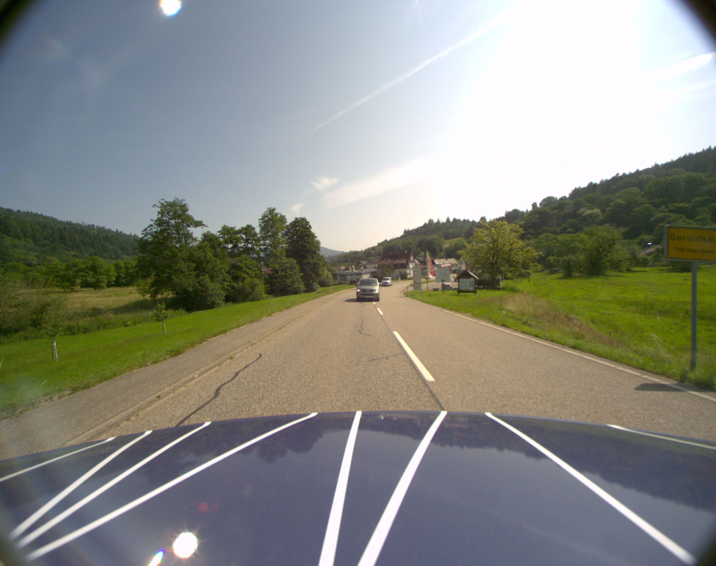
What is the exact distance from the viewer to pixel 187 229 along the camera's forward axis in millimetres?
41559

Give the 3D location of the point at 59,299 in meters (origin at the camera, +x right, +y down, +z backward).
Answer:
(-31.30, 1.38, -26.26)

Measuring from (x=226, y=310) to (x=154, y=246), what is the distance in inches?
596

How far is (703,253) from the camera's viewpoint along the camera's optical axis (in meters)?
4.55

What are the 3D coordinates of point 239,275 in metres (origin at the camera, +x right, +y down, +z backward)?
(-23.55, -2.11, -49.41)

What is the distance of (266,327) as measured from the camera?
947cm

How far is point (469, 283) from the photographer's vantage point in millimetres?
25596

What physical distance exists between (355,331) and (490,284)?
36949mm

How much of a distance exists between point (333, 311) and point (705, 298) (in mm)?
34431

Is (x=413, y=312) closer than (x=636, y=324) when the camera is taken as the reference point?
Yes

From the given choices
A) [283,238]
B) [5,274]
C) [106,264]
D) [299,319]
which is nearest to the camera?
[299,319]

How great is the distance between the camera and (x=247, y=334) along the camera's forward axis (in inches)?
322

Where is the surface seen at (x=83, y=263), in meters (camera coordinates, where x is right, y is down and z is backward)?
(-77.39, -6.16, -70.51)

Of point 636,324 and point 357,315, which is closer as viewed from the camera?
point 357,315

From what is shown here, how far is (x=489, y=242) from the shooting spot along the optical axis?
37.9 metres

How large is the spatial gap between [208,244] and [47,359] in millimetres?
29447

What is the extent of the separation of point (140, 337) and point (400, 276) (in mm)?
66675

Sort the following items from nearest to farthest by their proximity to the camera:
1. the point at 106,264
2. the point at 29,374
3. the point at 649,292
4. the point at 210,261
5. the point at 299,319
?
1. the point at 299,319
2. the point at 29,374
3. the point at 649,292
4. the point at 210,261
5. the point at 106,264

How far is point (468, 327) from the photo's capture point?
921 cm

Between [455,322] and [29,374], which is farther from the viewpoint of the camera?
[29,374]

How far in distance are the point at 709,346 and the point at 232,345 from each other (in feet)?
67.7

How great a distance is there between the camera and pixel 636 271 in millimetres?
56862

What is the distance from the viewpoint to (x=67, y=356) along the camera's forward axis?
14935 millimetres
